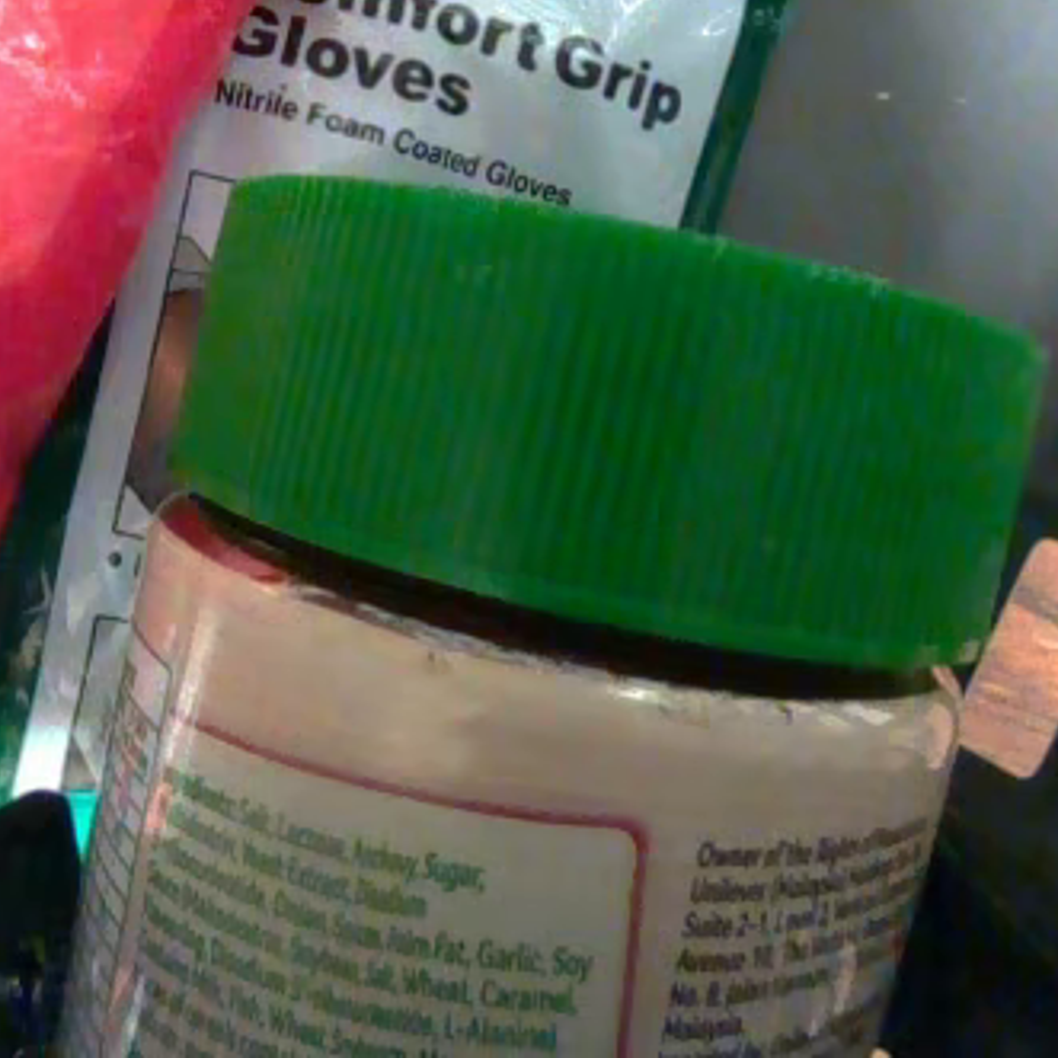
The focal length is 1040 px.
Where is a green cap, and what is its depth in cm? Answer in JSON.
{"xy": [640, 429], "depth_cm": 5.7}
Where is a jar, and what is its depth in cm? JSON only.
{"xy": [576, 548], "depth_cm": 5.8}
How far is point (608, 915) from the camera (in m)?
0.059
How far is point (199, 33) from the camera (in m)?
0.091
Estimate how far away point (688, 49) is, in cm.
11.8
